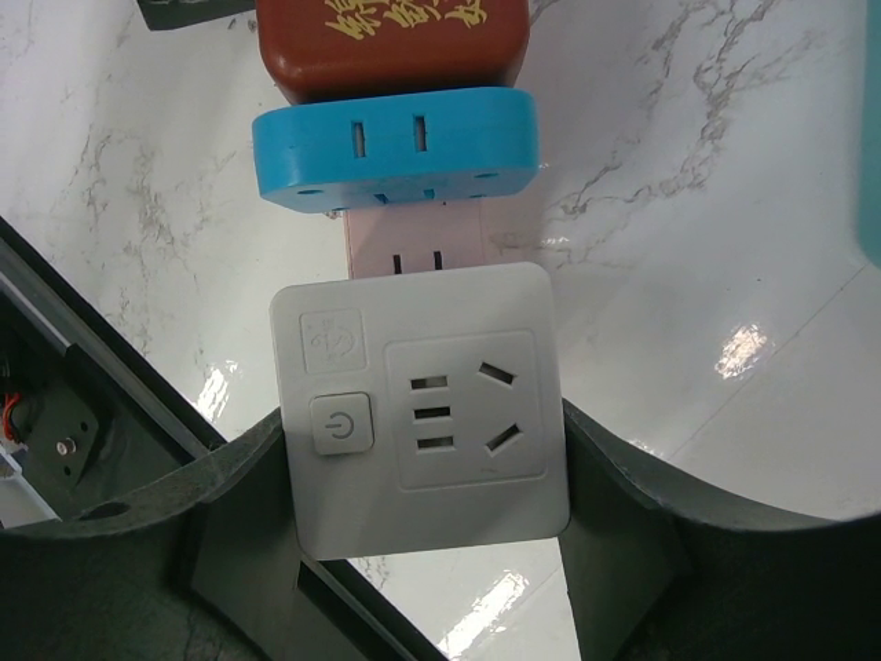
> I'd like to know the width of the white plug-in adapter at (420, 378). [centimetres] Round it.
Approximately 6 cm.
> Tell me the distance from the viewpoint to the power button at (340, 416). [centimetres] Round it.
11 cm.
> i need the depth for the white plug-in adapter at (420, 378)
[centimetres] Round it.
The camera is 11 cm from the white plug-in adapter at (420, 378).
